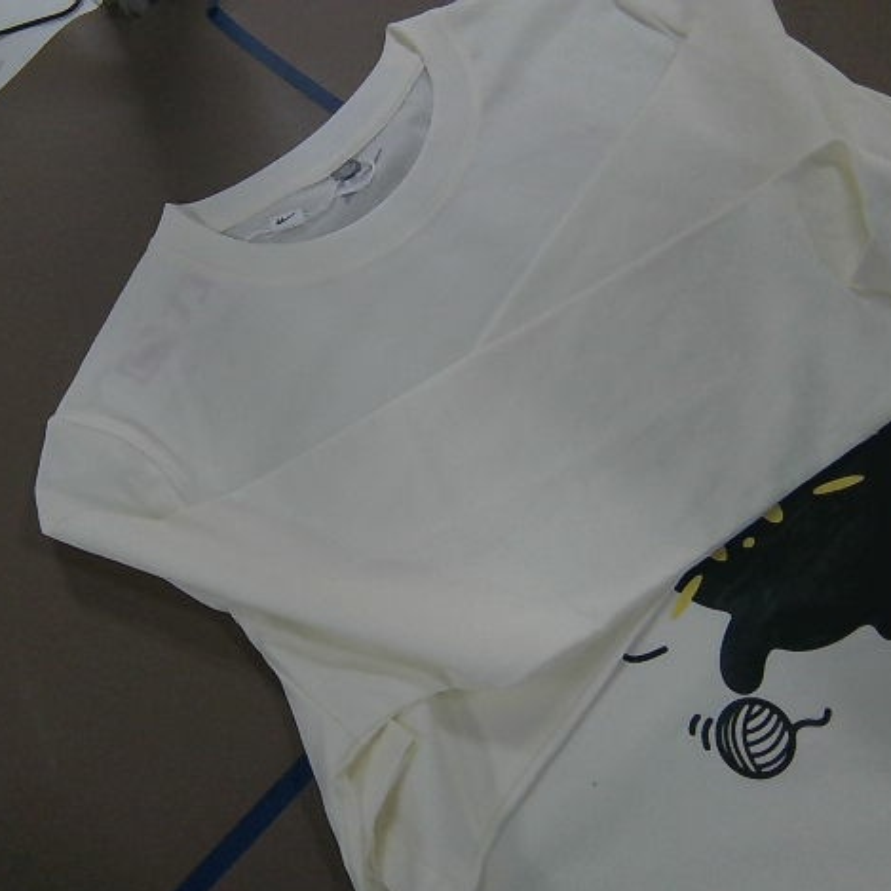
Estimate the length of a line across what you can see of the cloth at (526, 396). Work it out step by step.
True size ≈ 29.8 cm
Edge pixels: (275, 164), (702, 558)
Size in pixels = √((702 - 275)² + (558 - 164)²) = 581 px
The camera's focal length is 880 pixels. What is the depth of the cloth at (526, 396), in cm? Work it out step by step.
Depth = focal length × true size / size in pixels = 880 × 29.8 / 581 = 45.1 cm
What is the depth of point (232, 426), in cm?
42.9
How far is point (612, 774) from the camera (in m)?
0.358
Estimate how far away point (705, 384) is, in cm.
40.8
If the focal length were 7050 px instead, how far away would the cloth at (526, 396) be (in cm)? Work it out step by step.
Depth = focal length × true size / size in pixels = 7050 × 29.8 / 581 = 361.6 cm
